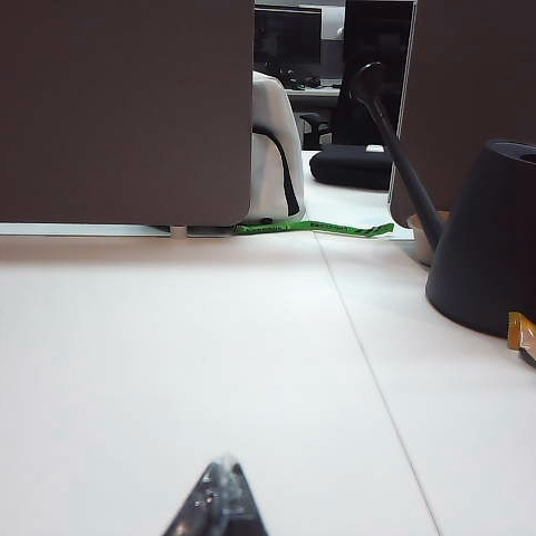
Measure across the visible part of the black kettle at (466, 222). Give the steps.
True span: about 18.0 cm
Edge pixels: (429, 299), (508, 140)
Apparent span = sqrt((508 - 429)^2 + (299 - 140)^2) = 178 px
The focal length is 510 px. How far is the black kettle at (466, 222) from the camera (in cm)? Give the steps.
Distance = focal length * true span / apparent span = 510 * 18.0 / 178 = 51.6 cm
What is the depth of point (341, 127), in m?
3.081
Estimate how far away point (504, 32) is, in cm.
61.1
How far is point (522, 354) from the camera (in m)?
0.470
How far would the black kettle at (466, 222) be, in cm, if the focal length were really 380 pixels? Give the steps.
Distance = focal length * true span / apparent span = 380 * 18.0 / 178 = 38.4 cm
